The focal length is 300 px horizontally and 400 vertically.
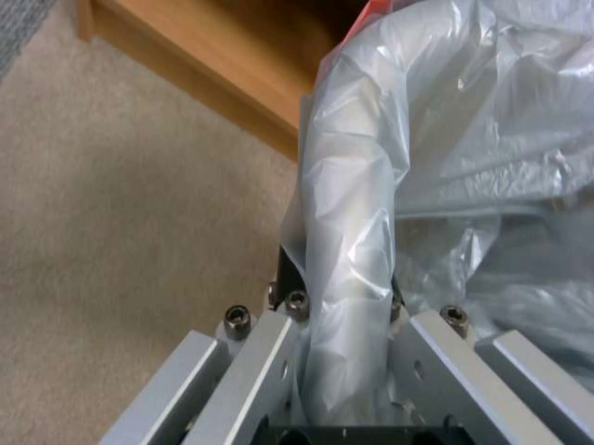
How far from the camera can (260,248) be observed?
0.421 metres

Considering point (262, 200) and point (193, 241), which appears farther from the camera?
point (262, 200)

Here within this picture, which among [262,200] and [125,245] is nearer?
[125,245]

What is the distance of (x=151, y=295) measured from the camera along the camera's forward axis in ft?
1.101

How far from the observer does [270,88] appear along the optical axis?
42.0 cm

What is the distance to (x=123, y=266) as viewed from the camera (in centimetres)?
32.9

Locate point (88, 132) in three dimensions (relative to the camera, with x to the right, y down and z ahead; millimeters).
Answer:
(-238, -77, 344)

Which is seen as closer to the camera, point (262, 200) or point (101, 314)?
point (101, 314)

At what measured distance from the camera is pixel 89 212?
0.324 m

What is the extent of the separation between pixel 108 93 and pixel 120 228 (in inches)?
5.18

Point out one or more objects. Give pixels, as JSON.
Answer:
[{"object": "bag", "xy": [346, 247]}]

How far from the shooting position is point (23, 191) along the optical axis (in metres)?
0.300

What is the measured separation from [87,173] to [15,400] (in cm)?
17.3

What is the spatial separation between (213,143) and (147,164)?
0.091 meters

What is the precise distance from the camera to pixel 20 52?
1.078 ft

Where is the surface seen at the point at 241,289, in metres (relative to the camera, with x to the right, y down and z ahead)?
(-0.072, 0.066, 0.392)

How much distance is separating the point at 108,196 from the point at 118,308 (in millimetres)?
95

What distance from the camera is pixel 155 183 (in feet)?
1.211
